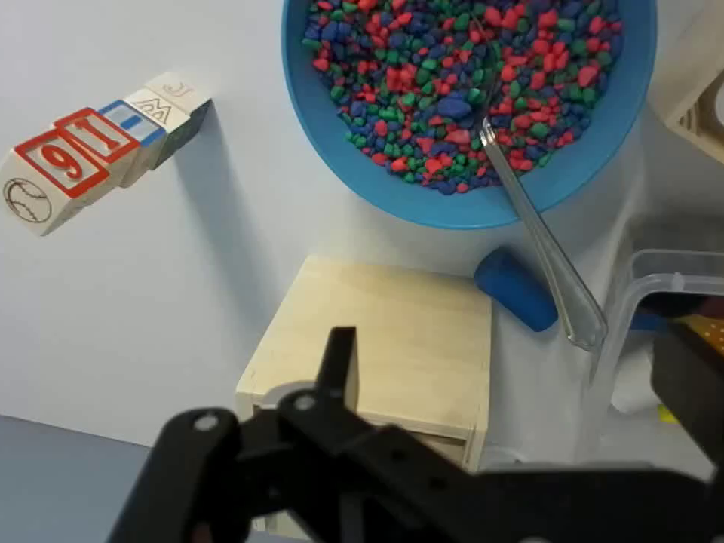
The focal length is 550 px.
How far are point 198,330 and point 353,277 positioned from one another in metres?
0.18

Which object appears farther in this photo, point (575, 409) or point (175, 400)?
point (175, 400)

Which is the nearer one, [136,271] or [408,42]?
[408,42]

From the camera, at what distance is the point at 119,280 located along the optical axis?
489mm

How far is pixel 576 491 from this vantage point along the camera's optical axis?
88 mm

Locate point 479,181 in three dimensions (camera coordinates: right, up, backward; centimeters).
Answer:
(6.8, 5.3, -31.8)

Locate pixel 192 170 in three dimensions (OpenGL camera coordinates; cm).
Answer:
(-12.0, 7.2, -40.8)

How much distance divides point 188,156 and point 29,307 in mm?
251

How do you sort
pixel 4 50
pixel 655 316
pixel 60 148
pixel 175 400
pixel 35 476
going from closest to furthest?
pixel 60 148
pixel 655 316
pixel 4 50
pixel 175 400
pixel 35 476

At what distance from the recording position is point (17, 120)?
414 millimetres

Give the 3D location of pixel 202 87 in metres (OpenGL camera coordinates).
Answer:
(-0.103, 0.120, -0.369)

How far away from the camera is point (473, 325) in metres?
0.37

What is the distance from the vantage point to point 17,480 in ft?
2.02

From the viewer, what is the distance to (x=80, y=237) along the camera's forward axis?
0.47m

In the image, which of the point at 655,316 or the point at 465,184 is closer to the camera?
the point at 465,184

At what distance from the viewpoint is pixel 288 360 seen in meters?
0.34

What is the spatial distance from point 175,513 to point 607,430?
1.522 ft

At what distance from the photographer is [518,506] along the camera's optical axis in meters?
0.08

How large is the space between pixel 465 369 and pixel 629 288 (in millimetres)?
107

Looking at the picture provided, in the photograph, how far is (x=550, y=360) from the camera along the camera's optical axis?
0.44 m

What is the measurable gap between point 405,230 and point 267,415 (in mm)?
289

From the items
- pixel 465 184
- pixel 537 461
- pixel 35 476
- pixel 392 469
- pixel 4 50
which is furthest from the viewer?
pixel 35 476

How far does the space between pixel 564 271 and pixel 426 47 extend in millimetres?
140
